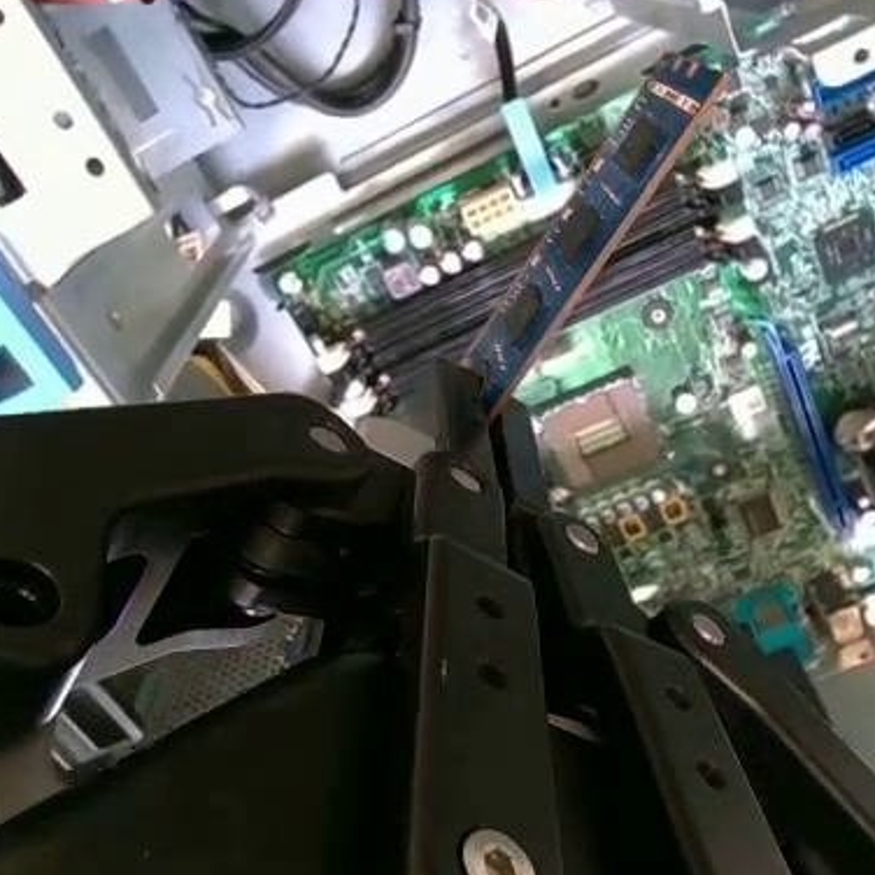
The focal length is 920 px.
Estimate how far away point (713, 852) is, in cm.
7.1
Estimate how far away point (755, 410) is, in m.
0.368
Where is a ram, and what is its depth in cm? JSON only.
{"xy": [601, 217], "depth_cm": 14.7}
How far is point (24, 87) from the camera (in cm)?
17.4
